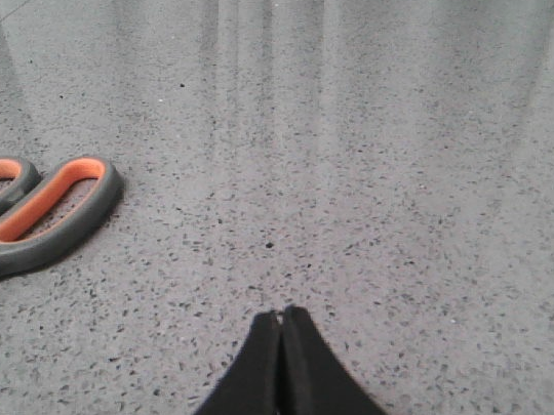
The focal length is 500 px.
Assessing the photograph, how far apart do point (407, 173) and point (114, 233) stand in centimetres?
14.0

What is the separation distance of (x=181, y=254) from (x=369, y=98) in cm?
17.4

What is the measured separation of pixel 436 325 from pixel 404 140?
0.421 feet

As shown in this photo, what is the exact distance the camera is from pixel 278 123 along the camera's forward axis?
0.294 m

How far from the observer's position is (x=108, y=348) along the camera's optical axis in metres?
0.167

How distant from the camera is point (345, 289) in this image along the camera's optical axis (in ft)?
0.611

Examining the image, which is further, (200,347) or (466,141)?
(466,141)

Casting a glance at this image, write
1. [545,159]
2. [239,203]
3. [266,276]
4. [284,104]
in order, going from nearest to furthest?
1. [266,276]
2. [239,203]
3. [545,159]
4. [284,104]

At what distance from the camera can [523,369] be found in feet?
0.516

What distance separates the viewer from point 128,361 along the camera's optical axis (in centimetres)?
16.4

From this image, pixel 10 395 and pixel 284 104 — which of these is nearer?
pixel 10 395

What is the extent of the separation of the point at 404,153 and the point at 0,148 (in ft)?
0.712

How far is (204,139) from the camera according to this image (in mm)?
280

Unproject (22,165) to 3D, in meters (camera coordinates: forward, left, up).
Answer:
(0.240, 0.120, 0.020)

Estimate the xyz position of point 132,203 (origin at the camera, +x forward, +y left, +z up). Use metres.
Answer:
(0.233, 0.067, 0.002)

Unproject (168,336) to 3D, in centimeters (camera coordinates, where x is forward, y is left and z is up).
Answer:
(17.1, 3.7, -4.4)

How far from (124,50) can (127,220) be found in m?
0.223

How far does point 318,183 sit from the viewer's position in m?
0.242

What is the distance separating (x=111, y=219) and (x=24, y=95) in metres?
0.160

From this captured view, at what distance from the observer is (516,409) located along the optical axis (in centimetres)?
14.7

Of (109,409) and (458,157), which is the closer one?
(109,409)

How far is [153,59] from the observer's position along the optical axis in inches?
14.93

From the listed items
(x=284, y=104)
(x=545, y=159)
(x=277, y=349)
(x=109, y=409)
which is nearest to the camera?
(x=277, y=349)
